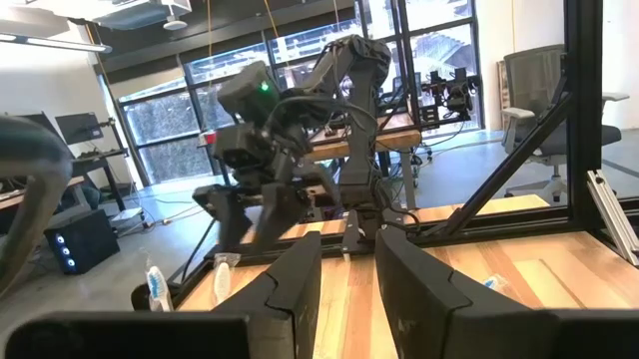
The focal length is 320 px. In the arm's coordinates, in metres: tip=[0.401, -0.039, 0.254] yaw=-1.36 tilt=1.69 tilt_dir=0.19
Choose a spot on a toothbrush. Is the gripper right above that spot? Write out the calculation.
Toothbrush: pixel (156, 282)
Going straight down, the gripper lands: below the image
Offset right in the image ≈ -0.188 m
Offset up in the image ≈ 0.175 m
Image right, in the arm's axes = (cos(yaw), sin(yaw)) = (cos(-1.36), sin(-1.36)) = (0.209, -0.978)
Image up, in the arm's axes = (-sin(yaw), cos(yaw)) = (0.978, 0.209)
Move = offset right × image right + offset up × image up = -0.188 × (0.209, -0.978) + 0.175 × (0.978, 0.209) = (0.132, 0.220) m
Target = tip + move = (0.401, -0.039) + (0.132, 0.220) = (0.533, 0.181) m
Distance to move = √(0.132² + 0.220²) = 0.257 m
Lined up (within 0.02 m)? 0.257 ≥ 0.02, so no
